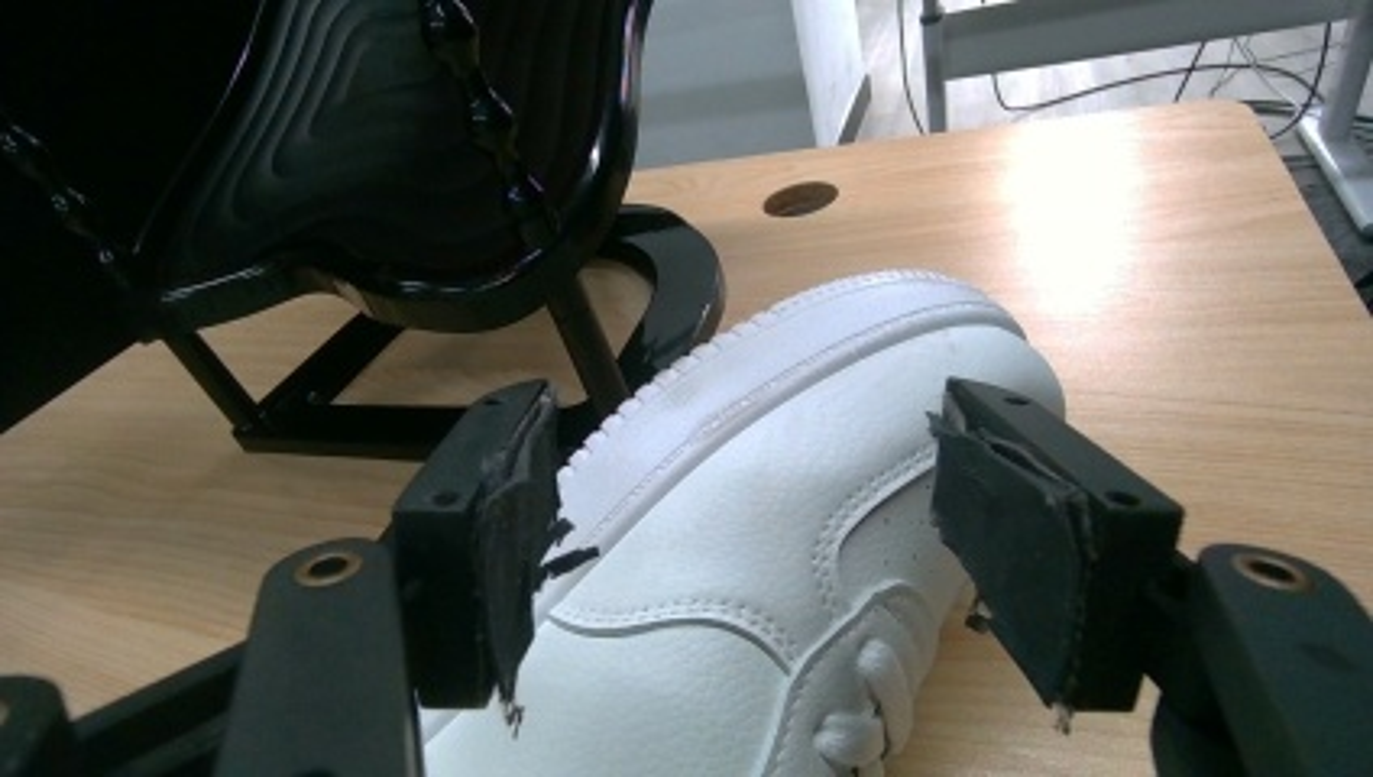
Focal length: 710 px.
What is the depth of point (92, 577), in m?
0.352
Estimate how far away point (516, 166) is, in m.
0.231
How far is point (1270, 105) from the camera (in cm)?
157.5
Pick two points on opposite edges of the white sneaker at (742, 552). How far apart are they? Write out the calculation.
Actual span ≈ 8.6 cm
Edges: (571, 462), (929, 651)
Span in the image = √((929 − 571)² + (651 − 462)²) = 405 px
